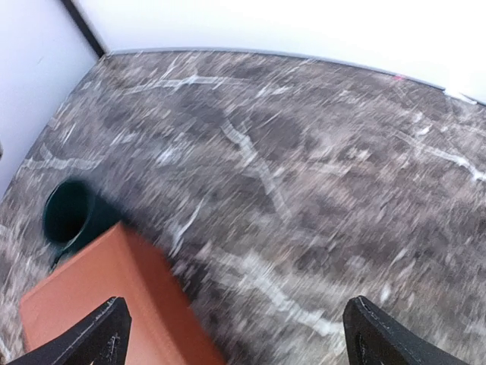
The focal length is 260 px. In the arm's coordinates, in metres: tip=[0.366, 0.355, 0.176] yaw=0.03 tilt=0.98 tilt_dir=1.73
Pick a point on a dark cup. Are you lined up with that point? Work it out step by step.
Dark cup: pixel (78, 216)
Going straight down, the gripper lands at: (269, 316)
Gap right in the picture ~ -0.237 m
Gap up in the picture ~ 0.108 m
Picture right, in the arm's axes = (cos(yaw), sin(yaw)) = (cos(0.03), sin(0.03)) = (1.000, 0.030)
Picture up, in the arm's axes = (-sin(yaw), cos(yaw)) = (-0.030, 1.000)
Move = gap right * picture right + gap up * picture up = -0.237 * (1.000, 0.030) + 0.108 * (-0.030, 1.000) = (-0.240, 0.101) m
Goal = tip + move = (0.366, 0.355) + (-0.240, 0.101) = (0.126, 0.456) m
Distance to move = sqrt((-0.240)**2 + 0.101**2) = 0.260 m
Lined up (within 0.02 m)? 0.260 >= 0.02, so no
